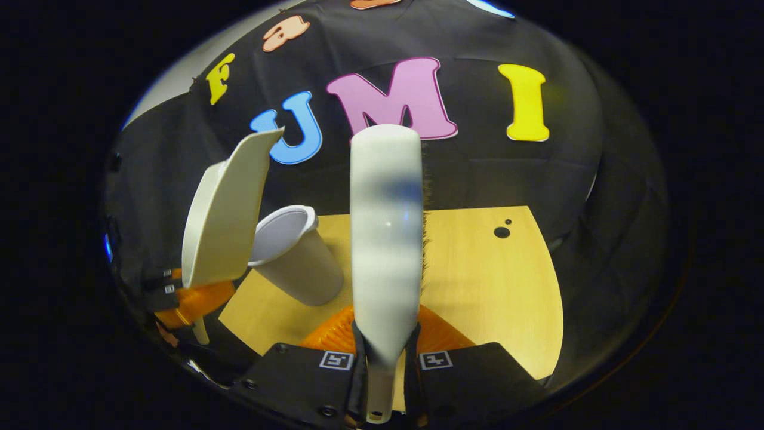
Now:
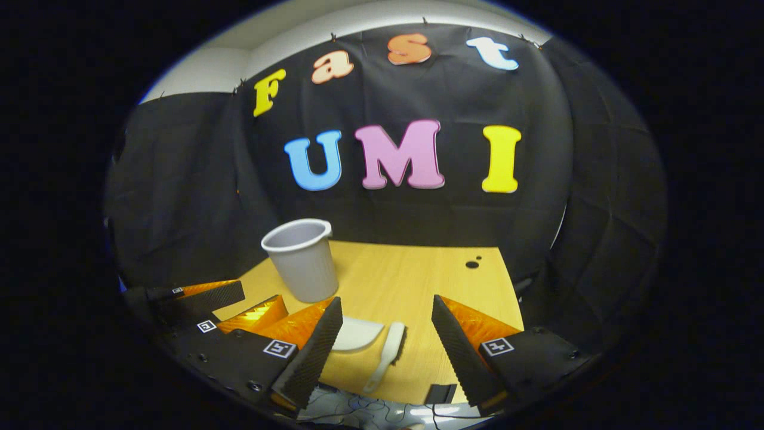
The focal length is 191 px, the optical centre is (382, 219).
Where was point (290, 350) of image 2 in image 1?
on the gripper
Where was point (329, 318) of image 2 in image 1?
on the gripper
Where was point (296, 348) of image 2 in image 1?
on the gripper
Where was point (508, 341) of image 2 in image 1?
on the gripper
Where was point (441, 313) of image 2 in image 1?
on the gripper
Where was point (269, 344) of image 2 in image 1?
on the gripper
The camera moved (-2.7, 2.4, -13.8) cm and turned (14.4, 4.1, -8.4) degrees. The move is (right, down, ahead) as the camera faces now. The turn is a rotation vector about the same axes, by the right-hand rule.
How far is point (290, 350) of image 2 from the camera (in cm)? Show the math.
Same point in image 1: it moves with the camera, so can't triangulate
Estimated depth ~ 5.8 cm
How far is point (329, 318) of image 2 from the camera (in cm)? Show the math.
Same point in image 1: it moves with the camera, so can't triangulate
Estimated depth ~ 10.3 cm
